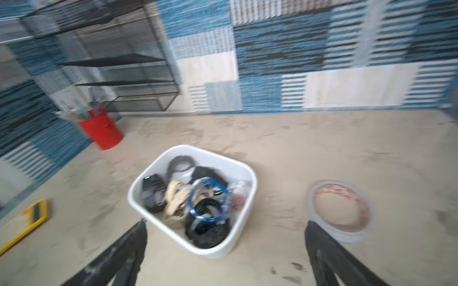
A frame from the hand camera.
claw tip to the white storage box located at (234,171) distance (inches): 10
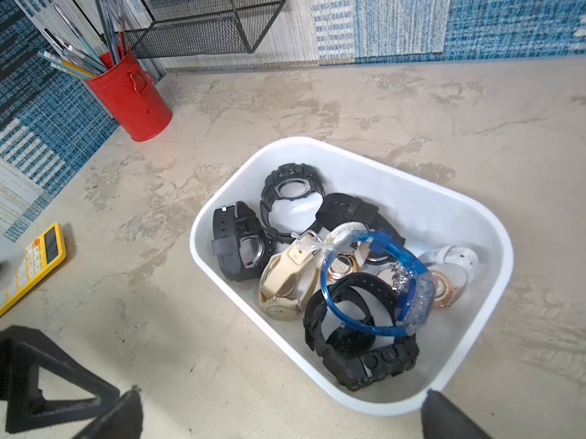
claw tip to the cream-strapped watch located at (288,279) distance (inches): 6
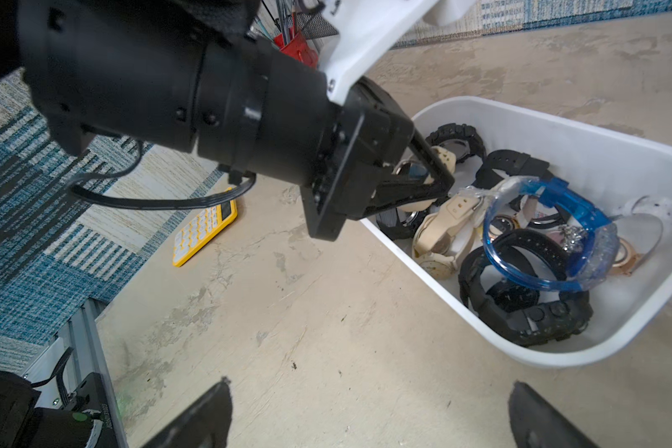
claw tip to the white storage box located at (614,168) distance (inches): 9
